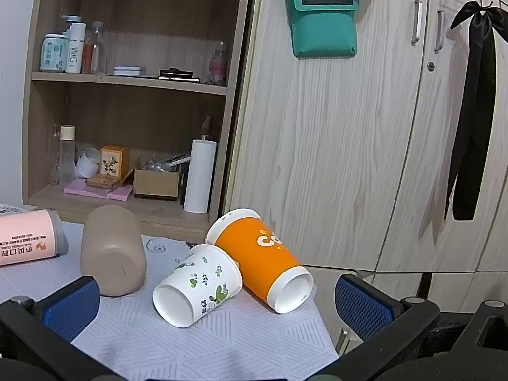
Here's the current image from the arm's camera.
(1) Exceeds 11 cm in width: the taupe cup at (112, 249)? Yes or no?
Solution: no
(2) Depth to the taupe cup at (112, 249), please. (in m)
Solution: Looks like 0.370 m.
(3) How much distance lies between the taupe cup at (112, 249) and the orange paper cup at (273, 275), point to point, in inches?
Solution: Around 7.0 in.
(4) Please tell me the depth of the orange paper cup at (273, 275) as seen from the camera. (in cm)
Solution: Looks like 40.0 cm.
